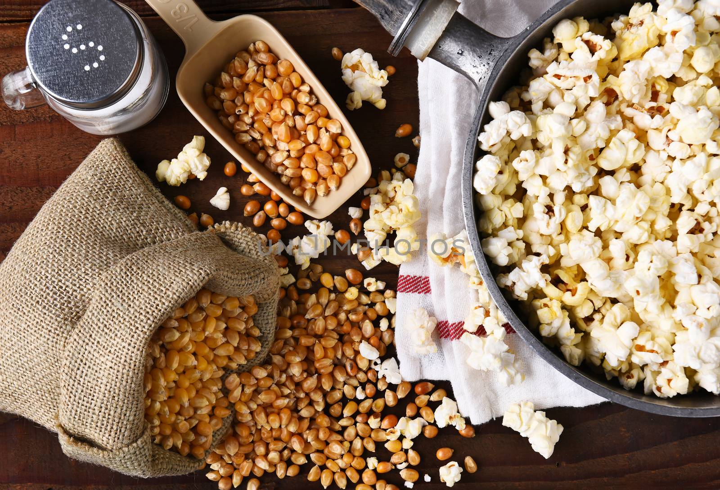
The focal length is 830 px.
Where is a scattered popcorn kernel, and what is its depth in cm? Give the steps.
Location: (363, 79)
Edges: (353, 51), (378, 108)
Apparent size = √((378 − 353)² + (108 − 51)²) = 62 px
Physical size ≈ 3.4 cm
Depth = focal length × physical size / apparent size = 830 × 3.4 / 62 = 45.5 cm
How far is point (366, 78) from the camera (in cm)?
45.5
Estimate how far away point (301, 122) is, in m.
0.451
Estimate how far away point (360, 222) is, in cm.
46.6
